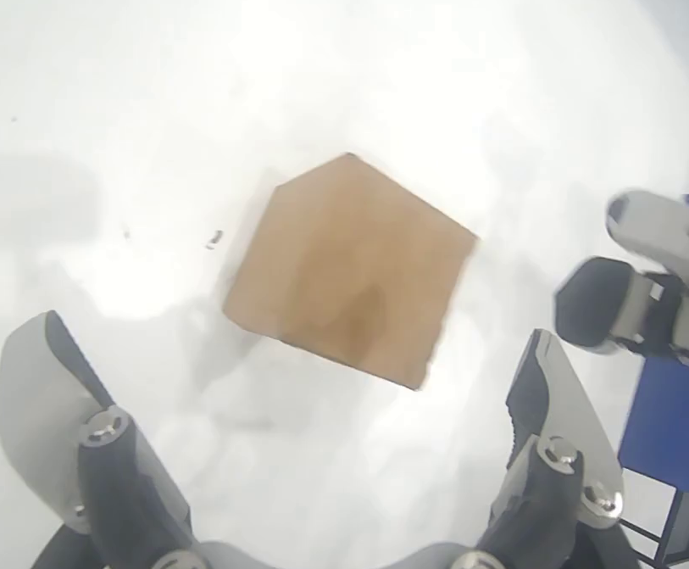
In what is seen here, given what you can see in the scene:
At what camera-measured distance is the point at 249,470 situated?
0.237 meters

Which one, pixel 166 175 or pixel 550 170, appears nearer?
pixel 166 175

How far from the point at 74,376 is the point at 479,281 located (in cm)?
29.7

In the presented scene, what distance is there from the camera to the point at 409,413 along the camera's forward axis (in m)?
0.299

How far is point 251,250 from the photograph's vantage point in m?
0.222

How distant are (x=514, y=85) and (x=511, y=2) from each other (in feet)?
0.206

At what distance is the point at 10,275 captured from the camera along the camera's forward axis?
174mm

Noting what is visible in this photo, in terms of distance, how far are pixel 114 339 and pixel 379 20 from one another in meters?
0.249

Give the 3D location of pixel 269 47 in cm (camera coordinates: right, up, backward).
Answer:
(-4.2, 13.2, -23.2)

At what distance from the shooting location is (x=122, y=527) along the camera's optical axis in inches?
2.47

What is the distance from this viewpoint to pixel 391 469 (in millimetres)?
293

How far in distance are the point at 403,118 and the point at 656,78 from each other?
0.374 metres

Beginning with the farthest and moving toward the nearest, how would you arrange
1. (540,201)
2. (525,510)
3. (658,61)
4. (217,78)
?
(658,61) → (540,201) → (217,78) → (525,510)

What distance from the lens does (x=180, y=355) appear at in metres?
0.214

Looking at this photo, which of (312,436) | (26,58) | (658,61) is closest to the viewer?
(26,58)

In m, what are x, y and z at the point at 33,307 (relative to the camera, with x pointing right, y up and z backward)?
(-0.144, -0.010, -0.179)

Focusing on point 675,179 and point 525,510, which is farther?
point 675,179

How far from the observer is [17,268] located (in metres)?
0.176

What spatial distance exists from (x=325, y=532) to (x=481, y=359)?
0.181m

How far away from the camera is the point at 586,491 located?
0.265ft

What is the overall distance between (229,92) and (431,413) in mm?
257

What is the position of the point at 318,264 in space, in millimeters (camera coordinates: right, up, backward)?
(-10, 8, -163)

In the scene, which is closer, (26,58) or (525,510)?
(525,510)
